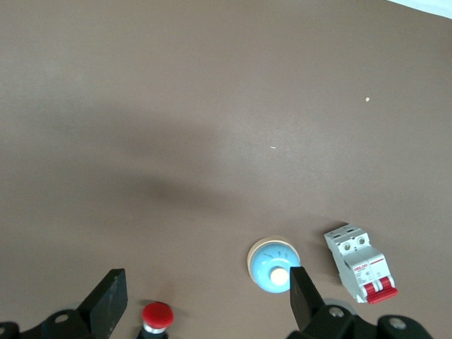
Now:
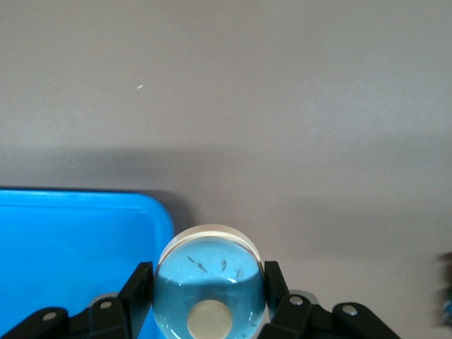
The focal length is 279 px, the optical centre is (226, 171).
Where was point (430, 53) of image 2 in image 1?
[171, 145]
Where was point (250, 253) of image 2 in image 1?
moved
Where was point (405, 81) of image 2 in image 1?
[148, 160]
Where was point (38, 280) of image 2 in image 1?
out of view
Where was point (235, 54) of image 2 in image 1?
[20, 97]
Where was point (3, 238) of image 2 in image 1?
out of view
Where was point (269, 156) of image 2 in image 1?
[28, 186]
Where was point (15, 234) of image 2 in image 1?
out of view
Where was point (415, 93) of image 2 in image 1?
[153, 172]
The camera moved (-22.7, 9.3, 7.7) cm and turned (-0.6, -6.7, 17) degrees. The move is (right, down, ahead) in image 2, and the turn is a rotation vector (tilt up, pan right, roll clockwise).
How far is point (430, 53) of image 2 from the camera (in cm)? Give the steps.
Match in image 1: (171, 145)
Lens distortion: small
With the camera's turn undone = (171, 145) rotated by (0.6, 6.7, -17) degrees = (198, 155)
Shift in x = 198 - 430 = -232 px
Pixels from centre = 198 - 226 = -28 px
Depth = (focal length · move right - pixels from centre · move ahead) / shift = (279 · (-22.7) - (-28) · 7.7) / (-232) = (-6333.3 - (-215.6)) / (-232) = -6117.7 / (-232) = 26.4 cm
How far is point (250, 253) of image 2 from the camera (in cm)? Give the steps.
Match in image 1: it moved, so can't triangulate
Estimated depth ≈ 14.4 cm
